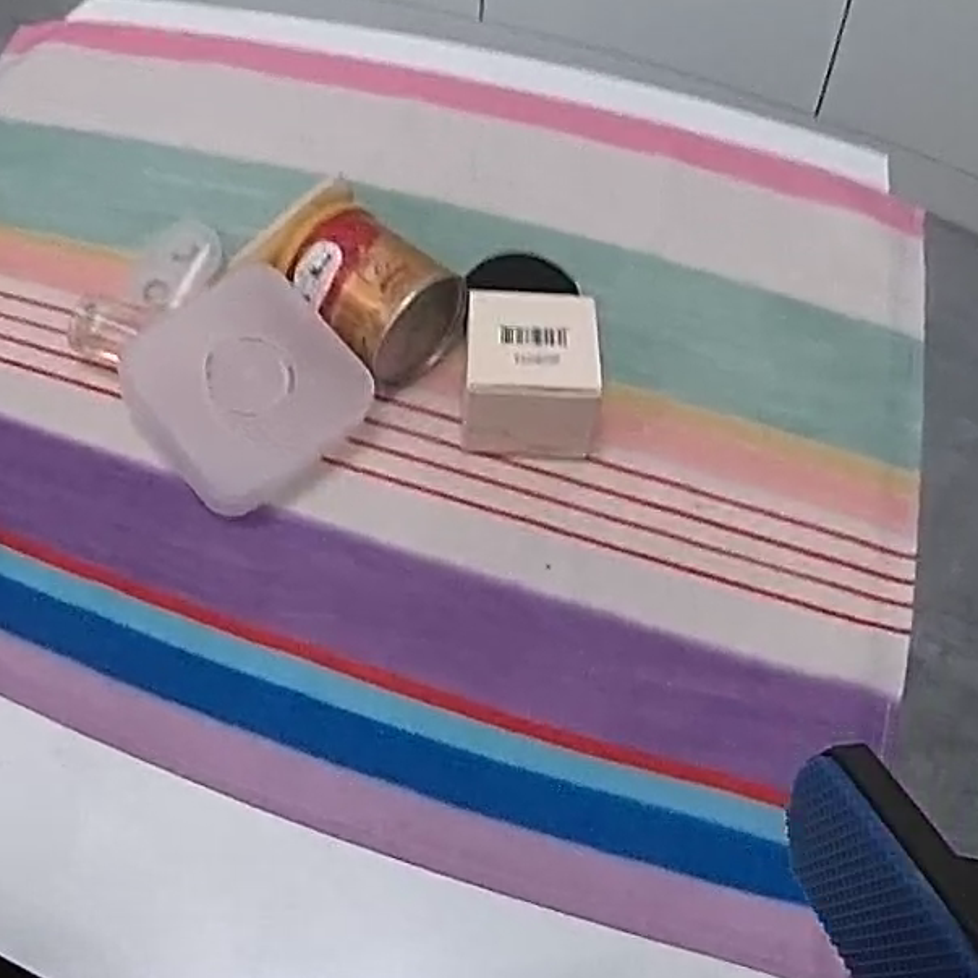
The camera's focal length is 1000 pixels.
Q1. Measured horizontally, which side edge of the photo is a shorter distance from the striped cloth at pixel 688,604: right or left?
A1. right

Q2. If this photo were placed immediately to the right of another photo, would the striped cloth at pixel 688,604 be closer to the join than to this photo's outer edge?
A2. no

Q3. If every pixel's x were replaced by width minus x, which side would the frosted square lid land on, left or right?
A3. right

